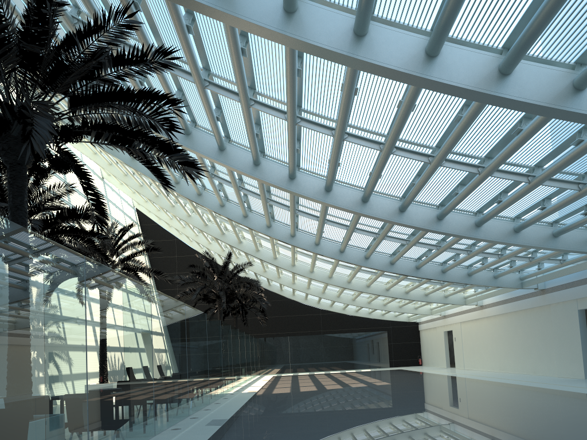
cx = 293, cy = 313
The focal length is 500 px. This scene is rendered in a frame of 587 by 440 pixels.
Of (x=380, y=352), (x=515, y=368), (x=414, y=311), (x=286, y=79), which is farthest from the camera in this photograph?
(x=380, y=352)

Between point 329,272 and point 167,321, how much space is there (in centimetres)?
1601

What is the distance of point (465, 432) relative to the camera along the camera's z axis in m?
7.67

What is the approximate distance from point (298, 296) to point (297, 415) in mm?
25945

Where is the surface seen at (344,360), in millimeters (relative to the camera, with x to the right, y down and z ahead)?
(3607, 3393, 35532)

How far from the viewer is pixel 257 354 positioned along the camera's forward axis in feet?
111

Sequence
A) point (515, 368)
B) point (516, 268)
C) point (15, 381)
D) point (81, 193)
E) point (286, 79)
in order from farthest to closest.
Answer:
point (81, 193) > point (515, 368) > point (516, 268) > point (286, 79) > point (15, 381)

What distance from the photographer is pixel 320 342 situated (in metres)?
35.6

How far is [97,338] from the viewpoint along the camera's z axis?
21.2 ft

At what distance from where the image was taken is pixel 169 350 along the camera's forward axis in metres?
10.2

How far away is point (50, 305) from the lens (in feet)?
17.2

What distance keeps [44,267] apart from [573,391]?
1288cm

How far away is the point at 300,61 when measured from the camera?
26.2 feet

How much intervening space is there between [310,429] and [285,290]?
28.1 metres

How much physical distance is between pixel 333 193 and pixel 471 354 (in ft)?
56.4

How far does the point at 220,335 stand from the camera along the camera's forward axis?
17283 mm

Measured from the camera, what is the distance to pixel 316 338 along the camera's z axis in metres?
35.7

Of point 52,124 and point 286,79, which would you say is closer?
point 52,124

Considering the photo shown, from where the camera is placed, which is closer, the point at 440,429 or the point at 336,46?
the point at 336,46

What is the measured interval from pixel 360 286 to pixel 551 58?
59.7 feet

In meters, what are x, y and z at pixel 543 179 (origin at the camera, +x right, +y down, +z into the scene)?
(4.54, -2.43, 9.10)

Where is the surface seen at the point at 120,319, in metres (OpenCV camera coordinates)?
(-2.54, 0.10, 7.35)

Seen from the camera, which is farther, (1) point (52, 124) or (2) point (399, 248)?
(2) point (399, 248)
